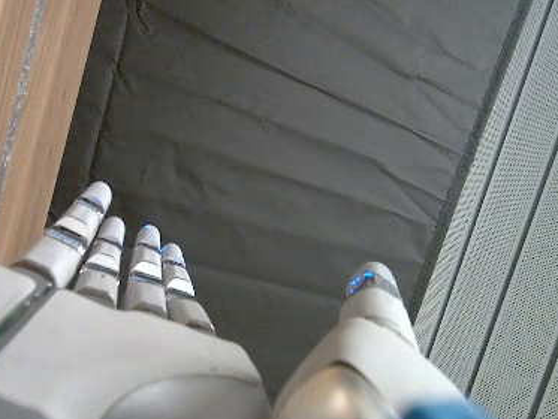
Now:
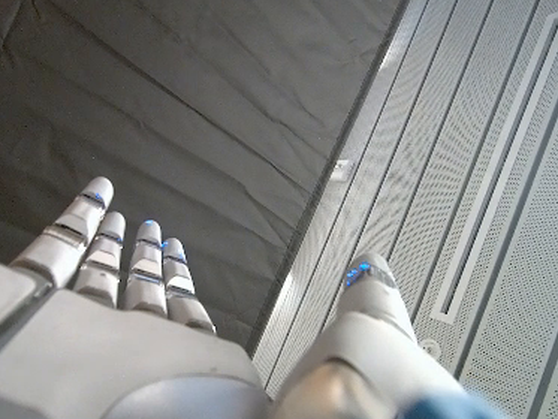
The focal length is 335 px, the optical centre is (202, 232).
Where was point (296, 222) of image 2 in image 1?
[446, 191]
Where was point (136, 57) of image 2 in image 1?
[249, 44]
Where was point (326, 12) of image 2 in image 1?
out of view
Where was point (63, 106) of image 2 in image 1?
[182, 120]
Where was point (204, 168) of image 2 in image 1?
[334, 152]
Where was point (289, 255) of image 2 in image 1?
[439, 232]
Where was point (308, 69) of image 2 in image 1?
[448, 2]
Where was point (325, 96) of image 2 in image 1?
[471, 31]
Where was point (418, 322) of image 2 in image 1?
out of view
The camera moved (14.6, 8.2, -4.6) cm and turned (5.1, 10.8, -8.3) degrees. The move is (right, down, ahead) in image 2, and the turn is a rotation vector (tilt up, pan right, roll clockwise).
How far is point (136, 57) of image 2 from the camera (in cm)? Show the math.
In image 1: (249, 44)
Lens distortion: small, but non-square pixels can throw off triangulation
Depth ≈ 70.6 cm
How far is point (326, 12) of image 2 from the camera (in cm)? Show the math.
In image 1: out of view, so can't triangulate
Depth ≈ 85.5 cm
